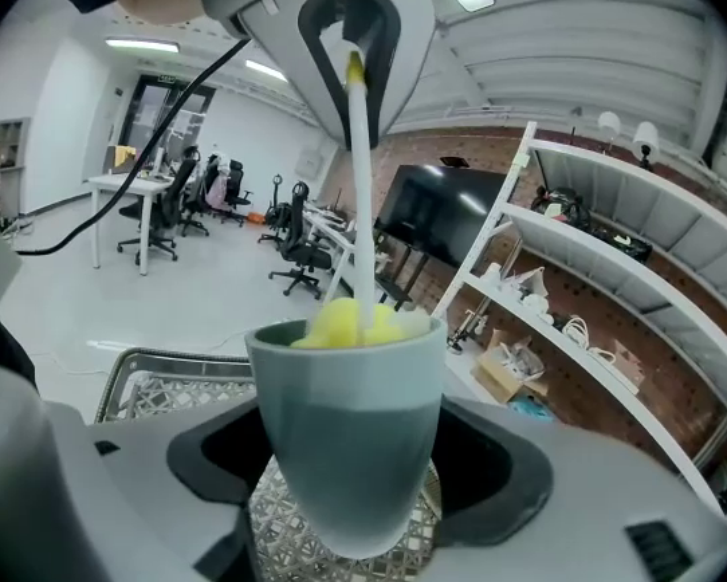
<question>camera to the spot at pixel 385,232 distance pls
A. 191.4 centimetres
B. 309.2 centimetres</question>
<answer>A.</answer>
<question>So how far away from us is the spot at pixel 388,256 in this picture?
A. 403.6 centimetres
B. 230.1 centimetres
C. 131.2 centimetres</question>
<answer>B.</answer>
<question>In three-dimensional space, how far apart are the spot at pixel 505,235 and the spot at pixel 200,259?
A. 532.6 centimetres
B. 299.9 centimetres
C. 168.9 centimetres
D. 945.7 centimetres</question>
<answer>B.</answer>
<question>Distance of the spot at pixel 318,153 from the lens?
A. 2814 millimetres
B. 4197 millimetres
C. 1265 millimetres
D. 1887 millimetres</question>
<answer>B.</answer>
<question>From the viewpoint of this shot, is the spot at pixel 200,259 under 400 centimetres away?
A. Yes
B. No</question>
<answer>A.</answer>
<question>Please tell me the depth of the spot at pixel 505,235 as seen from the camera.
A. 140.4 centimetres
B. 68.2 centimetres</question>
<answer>A.</answer>
